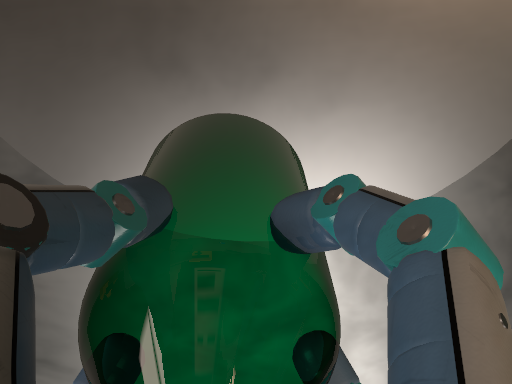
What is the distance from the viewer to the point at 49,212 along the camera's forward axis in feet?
0.23

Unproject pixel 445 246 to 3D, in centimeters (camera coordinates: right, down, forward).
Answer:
(2.8, 0.8, 6.3)

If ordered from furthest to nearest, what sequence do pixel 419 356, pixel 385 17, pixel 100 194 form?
1. pixel 385 17
2. pixel 100 194
3. pixel 419 356

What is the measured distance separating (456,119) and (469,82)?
1.7 centimetres

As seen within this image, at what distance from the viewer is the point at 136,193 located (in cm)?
9.6

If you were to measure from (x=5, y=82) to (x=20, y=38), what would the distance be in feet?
0.07

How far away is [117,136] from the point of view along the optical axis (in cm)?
19.3

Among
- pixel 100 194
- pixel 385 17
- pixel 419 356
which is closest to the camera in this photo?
pixel 419 356

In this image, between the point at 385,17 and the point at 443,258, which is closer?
the point at 443,258

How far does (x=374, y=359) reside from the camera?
346 mm

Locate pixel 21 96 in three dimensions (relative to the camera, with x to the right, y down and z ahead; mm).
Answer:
(-100, -41, 184)

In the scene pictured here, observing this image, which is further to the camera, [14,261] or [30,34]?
[30,34]

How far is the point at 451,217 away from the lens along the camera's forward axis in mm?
66

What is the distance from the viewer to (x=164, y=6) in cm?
16.8

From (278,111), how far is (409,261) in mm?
133

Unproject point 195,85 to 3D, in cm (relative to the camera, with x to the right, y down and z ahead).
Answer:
(-2.6, -4.5, 18.3)

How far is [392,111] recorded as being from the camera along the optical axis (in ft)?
0.62

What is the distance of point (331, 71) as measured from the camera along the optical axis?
7.14 inches

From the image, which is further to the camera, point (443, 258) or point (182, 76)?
point (182, 76)

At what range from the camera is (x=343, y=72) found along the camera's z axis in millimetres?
182

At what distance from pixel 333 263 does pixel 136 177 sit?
0.22m

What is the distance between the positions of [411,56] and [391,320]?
146 millimetres

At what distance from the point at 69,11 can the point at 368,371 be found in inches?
12.92
